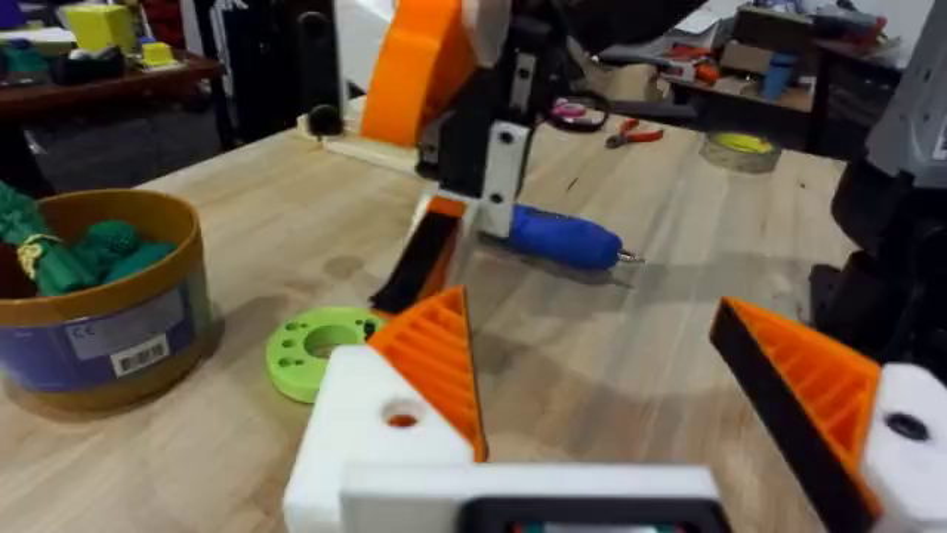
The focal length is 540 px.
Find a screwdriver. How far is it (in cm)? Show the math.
Location: (557, 237)
Edges: (570, 267), (582, 219)
Size in the image = sqrt((582 - 570)^2 + (267 - 219)^2) = 49 px
Real size: about 4.6 cm
Distance from the camera = focal length * real size / size in the image = 540 * 4.6 / 49 = 50.7 cm
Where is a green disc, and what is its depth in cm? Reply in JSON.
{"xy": [327, 327], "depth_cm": 40.2}
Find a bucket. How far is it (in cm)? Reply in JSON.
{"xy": [104, 342], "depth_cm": 31.2}
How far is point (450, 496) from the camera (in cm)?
9.9
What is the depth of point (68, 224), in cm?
38.5
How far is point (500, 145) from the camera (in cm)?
27.6
